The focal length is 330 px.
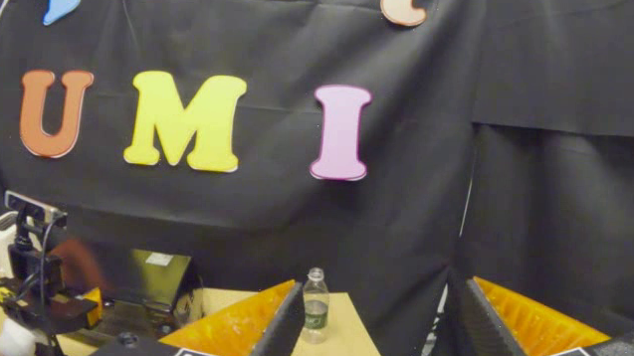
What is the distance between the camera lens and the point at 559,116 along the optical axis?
56.1cm

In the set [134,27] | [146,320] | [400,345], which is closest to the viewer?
[146,320]

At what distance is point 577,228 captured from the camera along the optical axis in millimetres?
498

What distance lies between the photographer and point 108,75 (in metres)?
0.791

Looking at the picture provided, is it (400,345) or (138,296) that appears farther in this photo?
(400,345)

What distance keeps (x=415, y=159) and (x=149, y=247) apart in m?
0.895

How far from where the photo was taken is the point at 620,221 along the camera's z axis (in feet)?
1.308

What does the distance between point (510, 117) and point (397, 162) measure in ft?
1.227

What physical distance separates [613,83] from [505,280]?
0.642 metres

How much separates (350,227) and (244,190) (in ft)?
1.124

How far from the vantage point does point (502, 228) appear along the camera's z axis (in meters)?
0.778

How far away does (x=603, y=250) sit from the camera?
42.9cm

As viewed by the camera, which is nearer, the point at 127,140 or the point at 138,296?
the point at 138,296

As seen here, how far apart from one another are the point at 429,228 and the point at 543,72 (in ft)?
2.135

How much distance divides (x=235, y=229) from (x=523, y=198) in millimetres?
799

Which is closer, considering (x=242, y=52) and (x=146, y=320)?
(x=146, y=320)

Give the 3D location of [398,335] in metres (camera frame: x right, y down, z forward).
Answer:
(0.292, 0.717, 1.099)

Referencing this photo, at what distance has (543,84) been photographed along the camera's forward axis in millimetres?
610

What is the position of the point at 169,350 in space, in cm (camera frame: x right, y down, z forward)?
(-4.9, 6.1, 7.9)

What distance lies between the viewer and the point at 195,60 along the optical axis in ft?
2.706

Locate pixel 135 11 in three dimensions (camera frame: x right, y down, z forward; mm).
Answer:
(-607, -568, 757)

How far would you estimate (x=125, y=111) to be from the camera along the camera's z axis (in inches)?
32.52

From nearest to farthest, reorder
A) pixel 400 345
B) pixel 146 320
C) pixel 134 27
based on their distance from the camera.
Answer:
pixel 146 320, pixel 134 27, pixel 400 345
